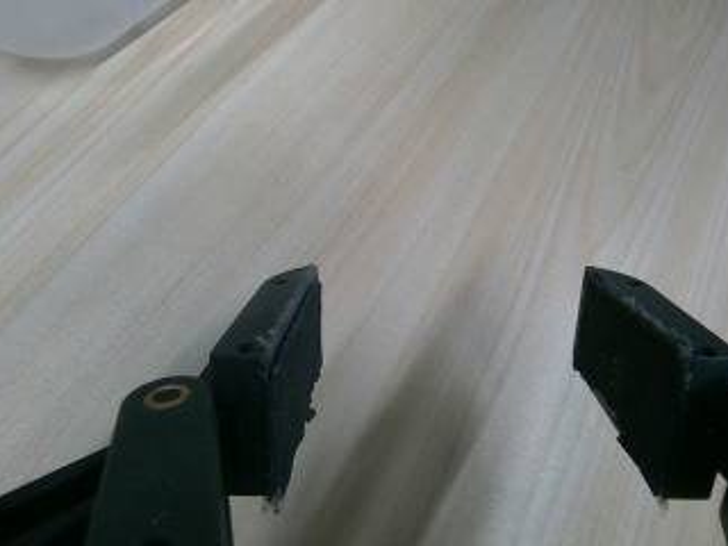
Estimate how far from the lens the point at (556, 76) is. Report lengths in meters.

The point at (556, 76) sits about 0.176 meters away.

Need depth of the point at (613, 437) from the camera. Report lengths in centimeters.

The point at (613, 437) sits about 12.6 centimeters away.

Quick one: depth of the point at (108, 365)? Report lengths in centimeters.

I'd say 11.8 centimeters.

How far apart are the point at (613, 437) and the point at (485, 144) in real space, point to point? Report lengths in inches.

Estimated: 3.8 inches.

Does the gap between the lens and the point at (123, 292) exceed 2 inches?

Yep

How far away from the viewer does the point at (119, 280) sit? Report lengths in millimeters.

The camera is 126 millimeters from the point at (119, 280).

